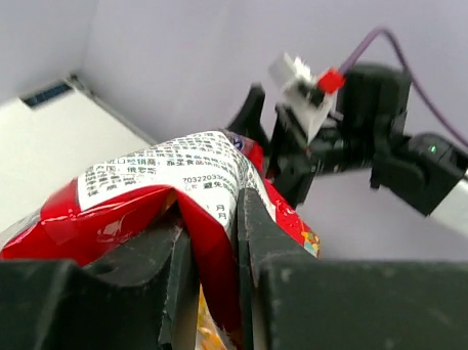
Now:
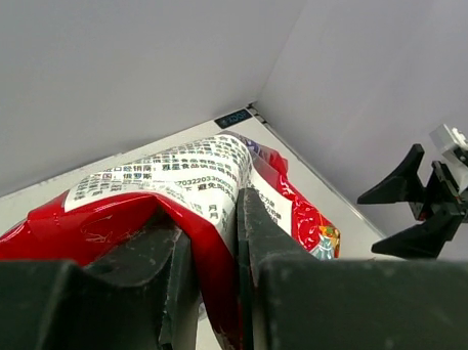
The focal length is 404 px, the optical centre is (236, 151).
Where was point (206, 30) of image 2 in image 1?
out of view
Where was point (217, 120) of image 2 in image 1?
[25, 97]
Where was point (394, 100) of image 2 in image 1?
[230, 54]
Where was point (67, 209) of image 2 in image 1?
moved
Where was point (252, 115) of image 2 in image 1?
[73, 87]
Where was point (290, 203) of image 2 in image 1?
moved
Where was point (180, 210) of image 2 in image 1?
moved
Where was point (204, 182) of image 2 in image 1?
moved
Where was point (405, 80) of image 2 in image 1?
[237, 29]
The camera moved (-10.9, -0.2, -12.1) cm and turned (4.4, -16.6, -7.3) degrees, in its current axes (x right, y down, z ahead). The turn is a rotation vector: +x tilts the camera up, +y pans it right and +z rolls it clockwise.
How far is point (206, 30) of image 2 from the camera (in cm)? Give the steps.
Same point in image 1: out of view, so can't triangulate
Depth by eye ≈ 72.6 cm
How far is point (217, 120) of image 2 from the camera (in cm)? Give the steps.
Same point in image 1: (25, 97)
Lens distortion: small
Corrected for the turn = (25, 97) rotated by (-4.4, 16.6, 7.3) degrees = (164, 115)
Parallax in x = 164 − 217 = -53 px
Pixels from centre = 164 − 236 = -72 px
Depth = (focal length × move right − pixels from centre × move ahead) ÷ parallax = (404 × (-10.9) − (-72) × (-12.1)) ÷ (-53) = (-4403.6 − 871.2) ÷ (-53) = -5274.8 ÷ (-53) = 99.5 cm
